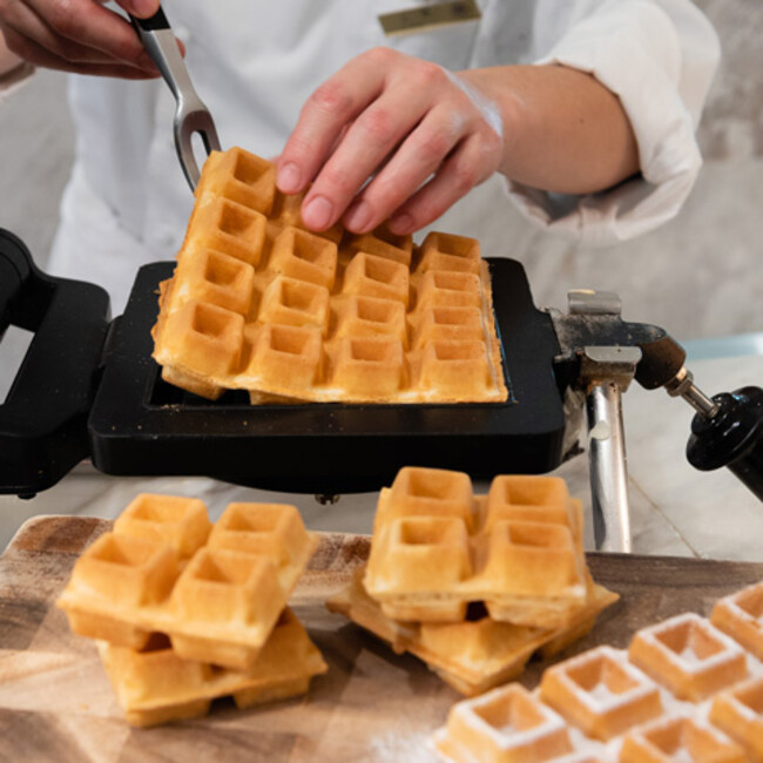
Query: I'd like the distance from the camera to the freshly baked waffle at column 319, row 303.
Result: 776 millimetres
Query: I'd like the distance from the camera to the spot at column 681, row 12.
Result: 1050 millimetres
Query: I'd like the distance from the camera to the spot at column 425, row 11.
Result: 1058 millimetres
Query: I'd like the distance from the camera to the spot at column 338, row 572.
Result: 722 millimetres
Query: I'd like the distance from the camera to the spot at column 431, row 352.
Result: 749 millimetres
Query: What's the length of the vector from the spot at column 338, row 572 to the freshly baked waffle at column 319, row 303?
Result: 142 millimetres
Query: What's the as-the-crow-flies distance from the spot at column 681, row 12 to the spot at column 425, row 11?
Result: 177 millimetres
